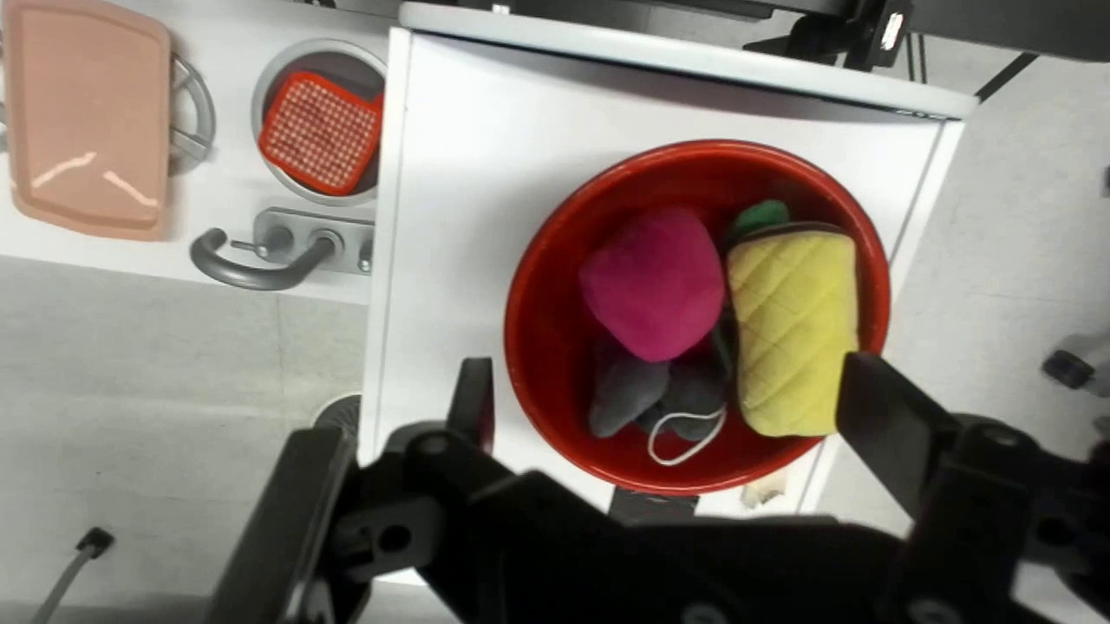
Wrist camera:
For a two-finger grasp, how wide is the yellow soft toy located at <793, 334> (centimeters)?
about 4.5 cm
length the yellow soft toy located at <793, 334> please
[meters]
about 0.079 m
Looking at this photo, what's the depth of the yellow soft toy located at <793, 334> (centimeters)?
about 23.9 cm
